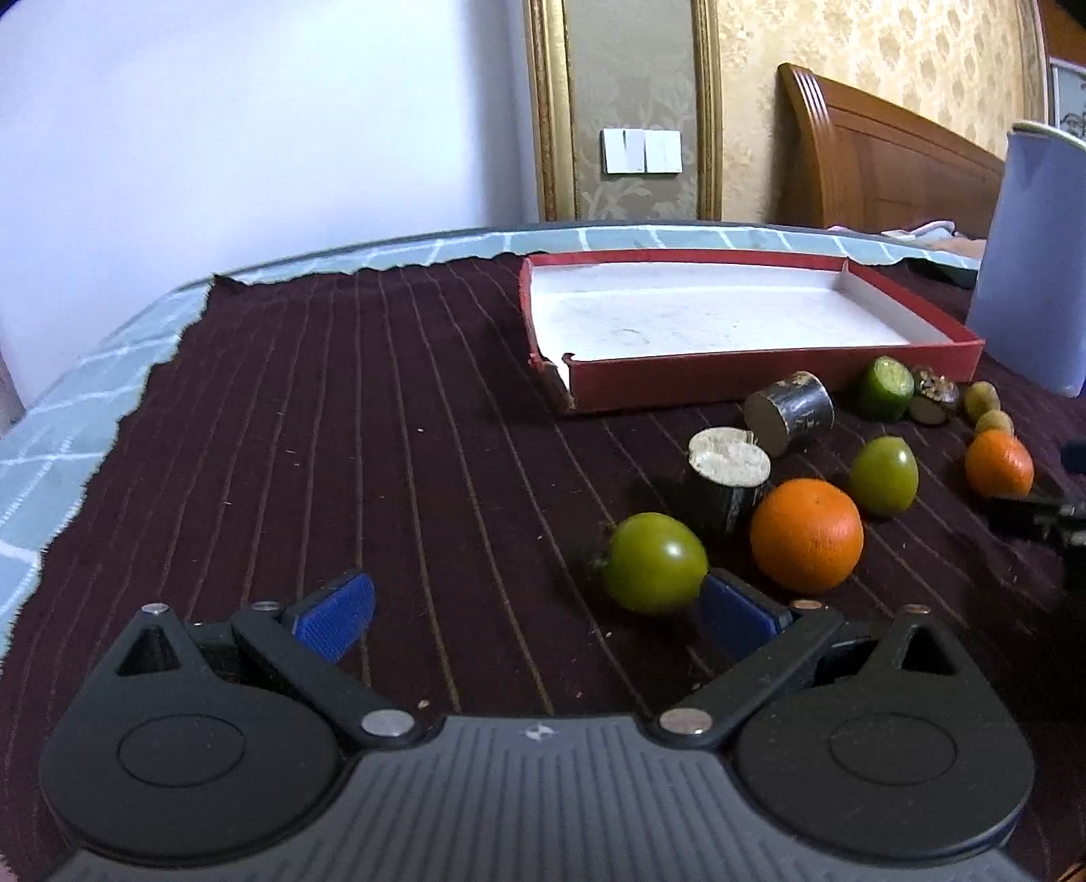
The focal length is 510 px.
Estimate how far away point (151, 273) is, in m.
0.74
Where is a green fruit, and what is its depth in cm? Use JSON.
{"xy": [658, 564], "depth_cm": 14.9}
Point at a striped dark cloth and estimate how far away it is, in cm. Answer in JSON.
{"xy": [330, 424], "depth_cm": 27.2}
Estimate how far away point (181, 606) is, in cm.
16.6
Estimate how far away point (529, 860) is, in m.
0.04
